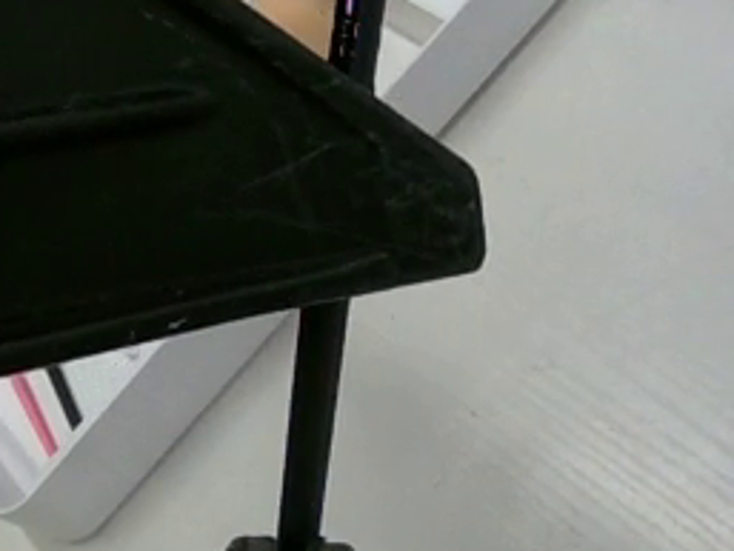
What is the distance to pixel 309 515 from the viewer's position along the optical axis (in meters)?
0.141

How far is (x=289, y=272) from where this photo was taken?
0.406 ft

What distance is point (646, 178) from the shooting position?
379mm

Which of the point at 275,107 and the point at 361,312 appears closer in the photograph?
the point at 275,107

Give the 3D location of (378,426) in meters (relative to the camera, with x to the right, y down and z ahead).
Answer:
(0.004, 0.051, 0.376)

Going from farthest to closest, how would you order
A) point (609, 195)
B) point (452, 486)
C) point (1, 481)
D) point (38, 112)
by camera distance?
1. point (1, 481)
2. point (609, 195)
3. point (452, 486)
4. point (38, 112)

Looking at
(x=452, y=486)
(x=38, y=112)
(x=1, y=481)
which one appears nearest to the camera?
(x=38, y=112)

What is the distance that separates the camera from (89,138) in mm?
116

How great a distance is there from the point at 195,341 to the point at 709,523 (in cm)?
17.5

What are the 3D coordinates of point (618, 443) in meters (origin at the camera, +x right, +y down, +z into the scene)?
(0.075, 0.051, 0.342)

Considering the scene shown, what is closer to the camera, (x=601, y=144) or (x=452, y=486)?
(x=452, y=486)

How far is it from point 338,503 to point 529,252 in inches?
4.15

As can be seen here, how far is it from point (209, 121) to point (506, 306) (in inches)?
10.52

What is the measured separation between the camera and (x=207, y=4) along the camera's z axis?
0.381ft

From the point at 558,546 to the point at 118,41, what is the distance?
0.256 metres

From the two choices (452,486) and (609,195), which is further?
(609,195)

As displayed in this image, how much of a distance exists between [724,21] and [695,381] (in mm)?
129

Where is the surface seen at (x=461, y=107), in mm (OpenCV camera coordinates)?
(33, -60, 422)

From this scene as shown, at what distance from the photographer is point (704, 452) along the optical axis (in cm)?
33.1

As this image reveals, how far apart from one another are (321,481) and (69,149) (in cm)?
5.3

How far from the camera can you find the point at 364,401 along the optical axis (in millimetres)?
383

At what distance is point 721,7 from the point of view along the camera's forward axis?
397mm

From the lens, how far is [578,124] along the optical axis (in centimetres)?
39.9
